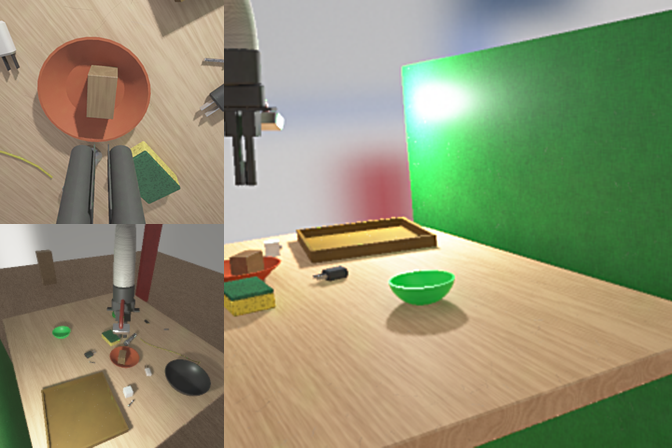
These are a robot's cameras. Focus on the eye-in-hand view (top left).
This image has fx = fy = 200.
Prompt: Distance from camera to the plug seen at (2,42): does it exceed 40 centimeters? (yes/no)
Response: No.

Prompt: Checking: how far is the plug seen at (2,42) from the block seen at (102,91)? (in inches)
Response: Just about 5.1 inches.

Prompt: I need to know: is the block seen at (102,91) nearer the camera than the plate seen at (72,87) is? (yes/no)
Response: Yes.

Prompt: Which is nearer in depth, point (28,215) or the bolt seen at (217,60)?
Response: That would be the bolt seen at (217,60).

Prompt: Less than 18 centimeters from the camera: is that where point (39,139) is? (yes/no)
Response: No.

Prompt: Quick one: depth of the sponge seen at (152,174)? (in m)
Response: 0.305 meters or so.

